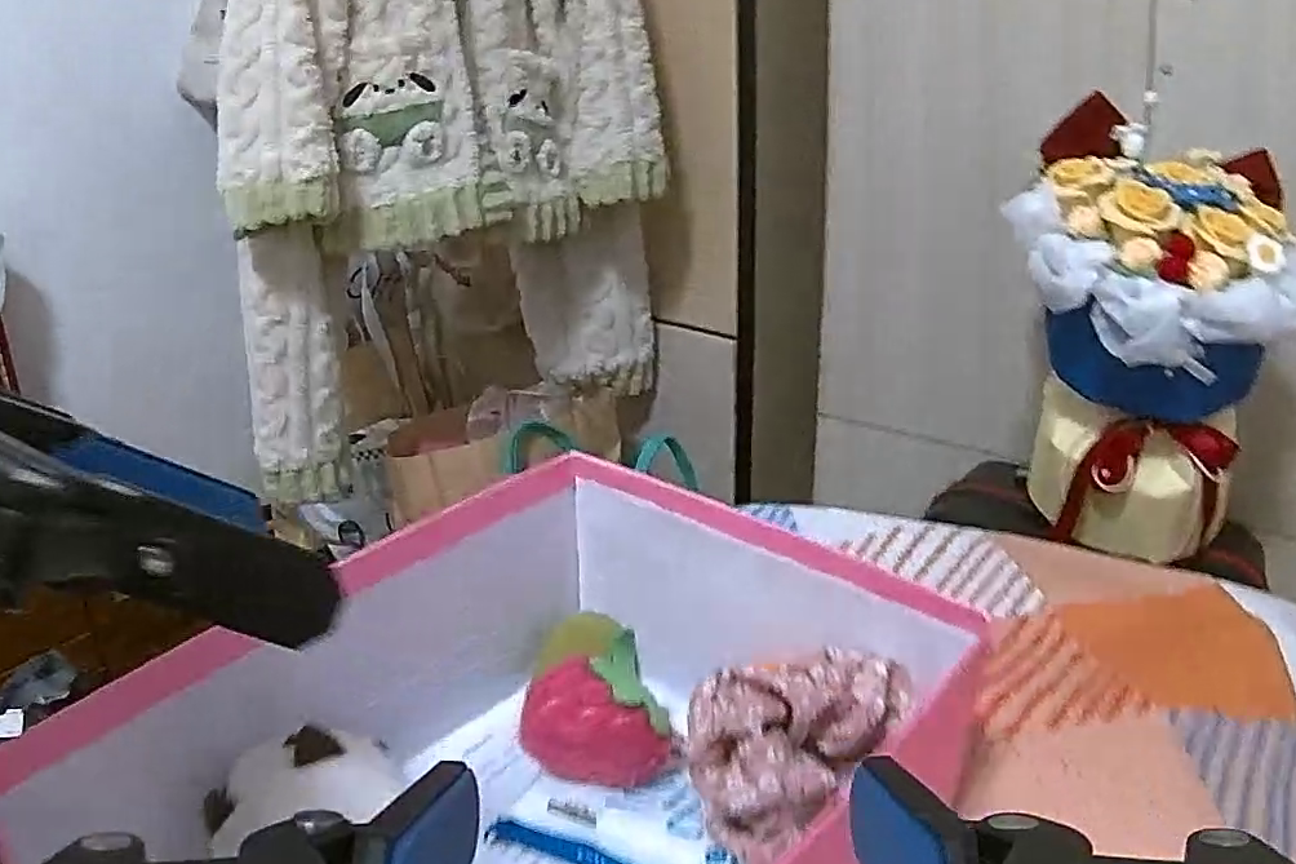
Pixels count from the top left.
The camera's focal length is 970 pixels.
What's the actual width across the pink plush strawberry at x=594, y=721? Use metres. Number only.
0.056
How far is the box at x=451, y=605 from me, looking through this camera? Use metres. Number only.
0.399
